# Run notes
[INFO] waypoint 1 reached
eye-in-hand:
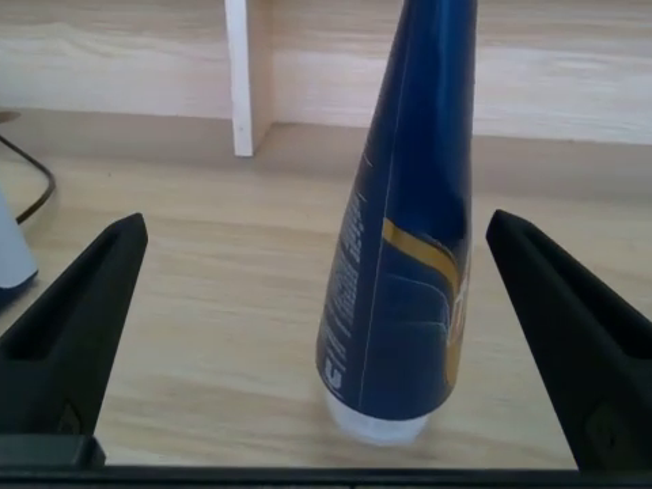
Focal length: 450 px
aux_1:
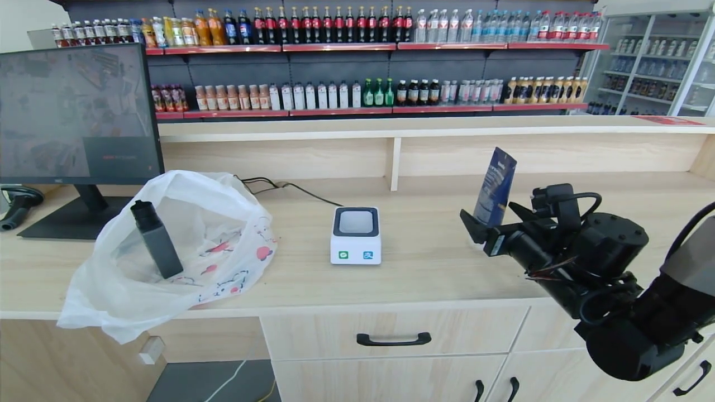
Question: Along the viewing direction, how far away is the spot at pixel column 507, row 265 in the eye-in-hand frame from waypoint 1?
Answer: About 4.6 inches.

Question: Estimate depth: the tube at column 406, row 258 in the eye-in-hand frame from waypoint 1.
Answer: About 4.7 inches.

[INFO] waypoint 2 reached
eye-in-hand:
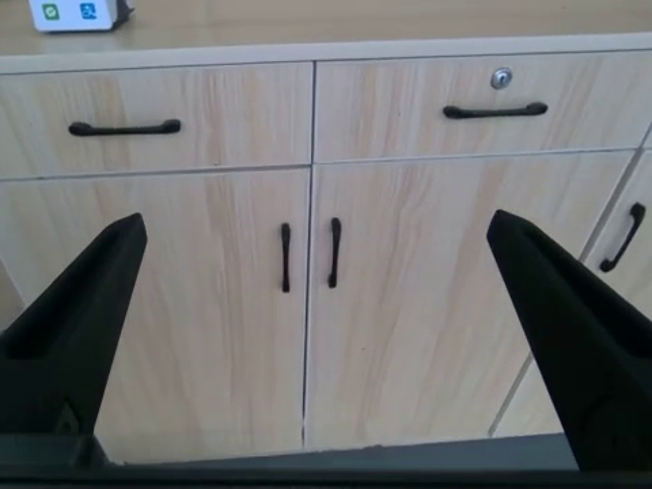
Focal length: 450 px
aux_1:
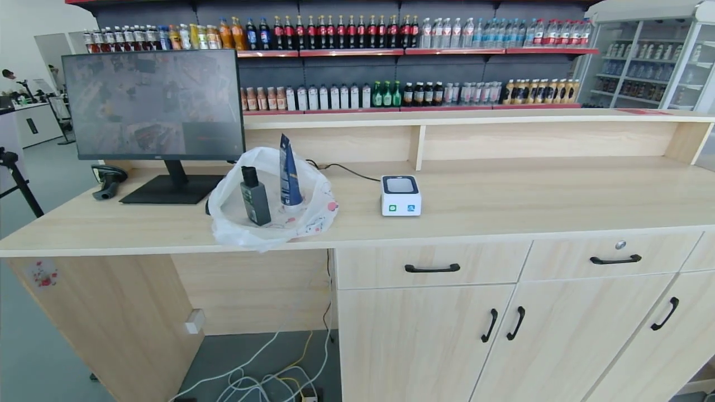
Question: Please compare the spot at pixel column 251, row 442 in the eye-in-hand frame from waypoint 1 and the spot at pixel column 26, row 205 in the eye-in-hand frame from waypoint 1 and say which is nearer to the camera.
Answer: The spot at pixel column 251, row 442 in the eye-in-hand frame from waypoint 1.

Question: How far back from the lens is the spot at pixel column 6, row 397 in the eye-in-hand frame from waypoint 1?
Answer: About 2.5 inches.

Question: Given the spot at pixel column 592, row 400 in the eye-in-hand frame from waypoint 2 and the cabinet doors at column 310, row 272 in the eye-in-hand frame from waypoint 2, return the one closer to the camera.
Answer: The spot at pixel column 592, row 400 in the eye-in-hand frame from waypoint 2.

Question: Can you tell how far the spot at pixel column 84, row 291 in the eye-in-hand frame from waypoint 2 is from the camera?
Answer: About 3.4 inches.

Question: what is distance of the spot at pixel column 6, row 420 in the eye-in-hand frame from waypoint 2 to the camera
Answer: About 2.3 inches.

